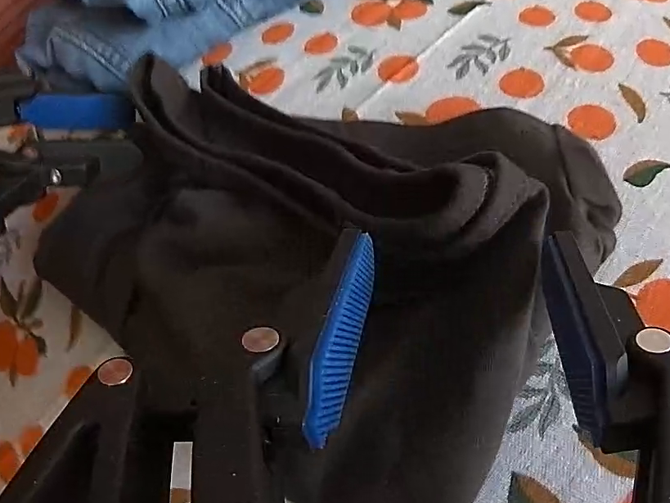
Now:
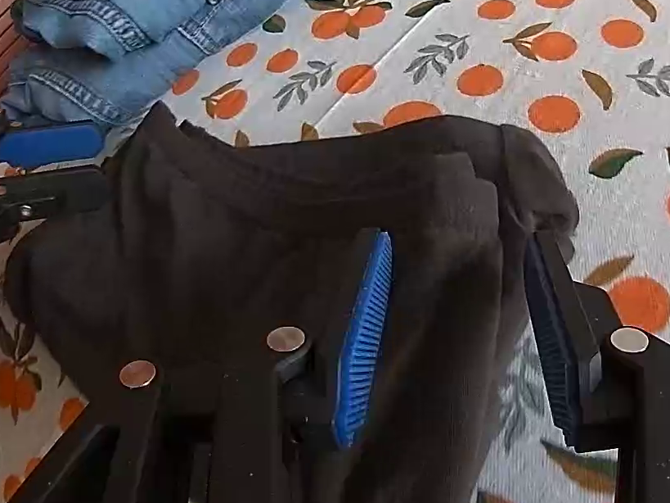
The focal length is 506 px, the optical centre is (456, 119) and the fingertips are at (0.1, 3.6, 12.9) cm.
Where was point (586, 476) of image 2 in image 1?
[613, 461]
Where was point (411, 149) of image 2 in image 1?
[467, 138]
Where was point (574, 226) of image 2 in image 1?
[616, 224]
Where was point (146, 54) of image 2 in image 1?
[183, 21]
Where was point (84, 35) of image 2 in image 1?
out of view
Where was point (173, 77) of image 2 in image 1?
[205, 48]
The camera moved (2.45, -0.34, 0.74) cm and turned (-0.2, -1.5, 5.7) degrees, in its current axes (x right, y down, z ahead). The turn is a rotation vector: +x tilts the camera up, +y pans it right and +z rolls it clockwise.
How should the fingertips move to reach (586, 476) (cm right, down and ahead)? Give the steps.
Match in image 1: (613, 461)
Lens distortion: too large to triangulate
Estimated depth ≈ 11.7 cm
Right of the camera ≈ 3.8 cm
Down from the camera ≈ 10.4 cm
From the fingertips = (right, down, depth) − fingertips = (3.8, 10.4, 11.7) − (0.1, 3.6, 12.9) = (3.7, 6.8, -1.2) cm
Between the fingers? no
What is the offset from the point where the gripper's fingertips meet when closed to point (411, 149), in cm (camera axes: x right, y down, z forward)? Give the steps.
Match in image 1: (467, 138)
Lens distortion: small
With the camera's turn undone = (467, 138) rotated by (0.2, 1.5, -5.7) degrees = (482, 134)
Parallax in x = 482 − 411 = 71 px
Pixels from centre = 482 − 456 = 26 px
Depth = (focal length × move right − pixels from centre × move ahead) ÷ parallax = (506 × 2.45 − 26 × 0.74) ÷ 71 = (1239.7 − 19.24) ÷ 71 = 1220.46 ÷ 71 = 17.2 cm
Right of the camera = (x − centre x) × depth ÷ focal length = (411 − 456) × 17.2 ÷ 506 = -1.5 cm
Down from the camera = (y − centre y) × depth ÷ focal length = (149 − 119) × 17.2 ÷ 506 = 1.0 cm
From the fingertips = (right, down, depth) − fingertips = (-1.5, 1.0, 17.2) − (0.1, 3.6, 12.9) = (-1.6, -2.6, 4.3) cm
Between the fingers? no
